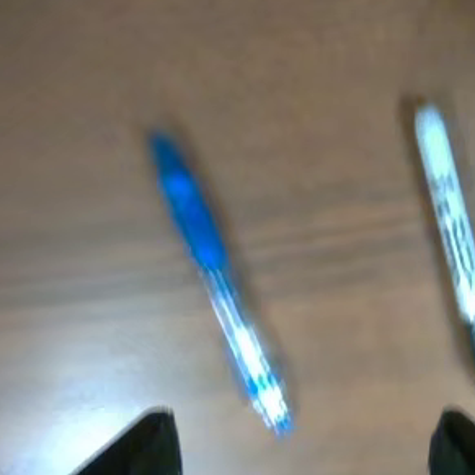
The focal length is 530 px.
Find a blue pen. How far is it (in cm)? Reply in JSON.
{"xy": [191, 216], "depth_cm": 20.2}
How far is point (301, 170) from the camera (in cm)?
19.7
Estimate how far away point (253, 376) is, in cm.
22.8
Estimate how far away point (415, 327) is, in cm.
22.0
